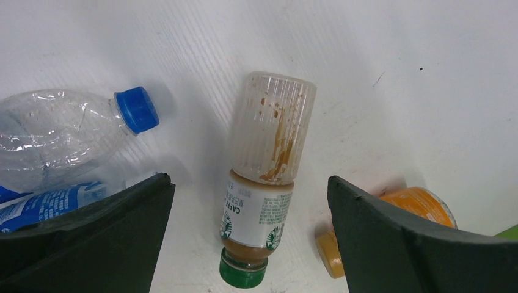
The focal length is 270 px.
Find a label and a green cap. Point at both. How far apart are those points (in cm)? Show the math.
Label: at (256, 207), depth ≈ 19.2 cm
Green cap: at (243, 276), depth ≈ 21.2 cm
Difference across the image ≈ 6.1 cm
Depth difference = 21.2 - 19.2 = 2.0 cm
Straight-line distance = √(difference across the image² + depth difference²) = √(6.1² + 2.0²) = 6.4 cm
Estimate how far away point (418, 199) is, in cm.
24.2
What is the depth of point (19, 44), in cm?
18.1
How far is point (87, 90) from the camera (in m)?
0.196
